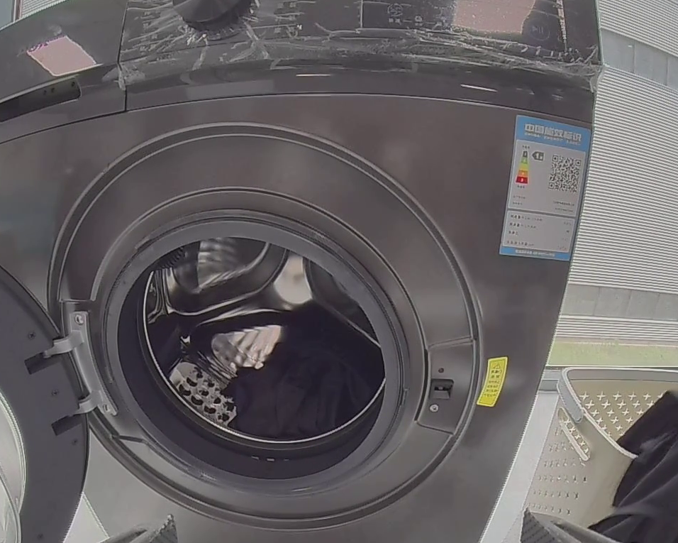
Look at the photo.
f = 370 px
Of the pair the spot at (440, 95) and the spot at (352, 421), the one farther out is the spot at (352, 421).
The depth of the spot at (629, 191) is 39.5 in.
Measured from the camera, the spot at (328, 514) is 15.4 in away.
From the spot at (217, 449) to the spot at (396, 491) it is 9.2 in.
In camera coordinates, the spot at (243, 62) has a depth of 10.1 in.
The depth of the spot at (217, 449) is 16.6 in.
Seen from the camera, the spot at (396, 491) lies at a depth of 14.5 in.
